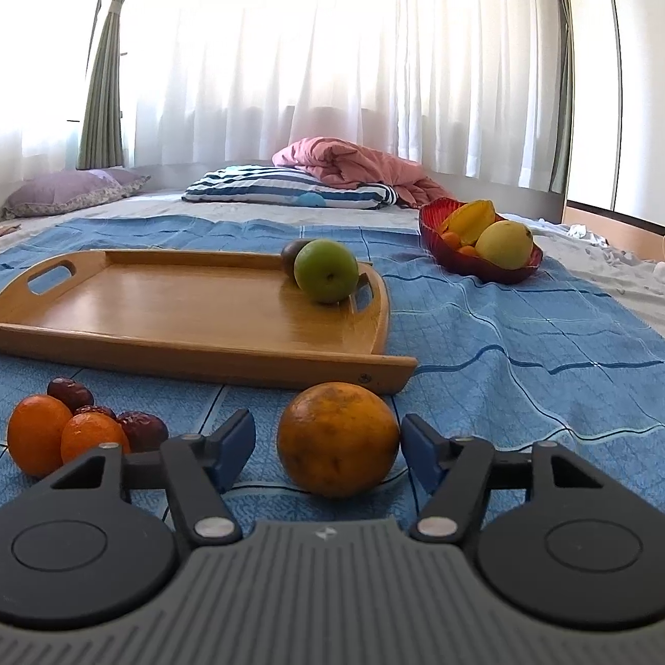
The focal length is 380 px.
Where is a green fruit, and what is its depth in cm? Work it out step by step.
Location: (327, 271)
Endpoints: (306, 245), (347, 297)
Span in pixels = √((347 - 306)² + (297 - 245)²) = 66 px
Actual span ≈ 6.1 cm
Depth = focal length × actual span / span in pixels = 380 × 6.1 / 66 = 35.1 cm
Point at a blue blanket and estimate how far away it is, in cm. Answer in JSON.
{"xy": [546, 356], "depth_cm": 30.5}
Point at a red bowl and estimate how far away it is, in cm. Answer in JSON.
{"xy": [433, 213], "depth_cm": 62.4}
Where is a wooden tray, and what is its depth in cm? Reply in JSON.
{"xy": [222, 317], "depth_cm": 32.1}
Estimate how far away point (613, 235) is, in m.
1.140
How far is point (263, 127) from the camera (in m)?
1.600
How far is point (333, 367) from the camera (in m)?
0.233
